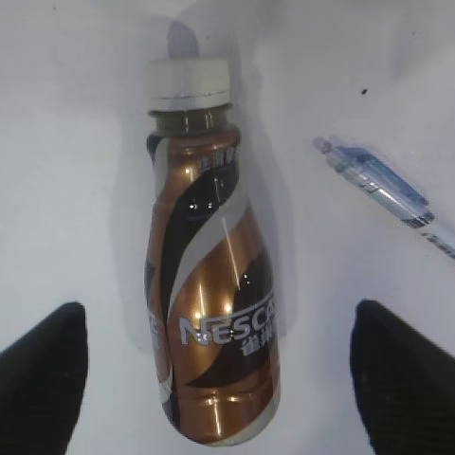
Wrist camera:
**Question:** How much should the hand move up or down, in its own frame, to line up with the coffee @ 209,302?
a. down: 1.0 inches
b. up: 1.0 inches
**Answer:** a.

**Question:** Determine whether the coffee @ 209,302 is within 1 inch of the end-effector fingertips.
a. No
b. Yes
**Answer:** a.

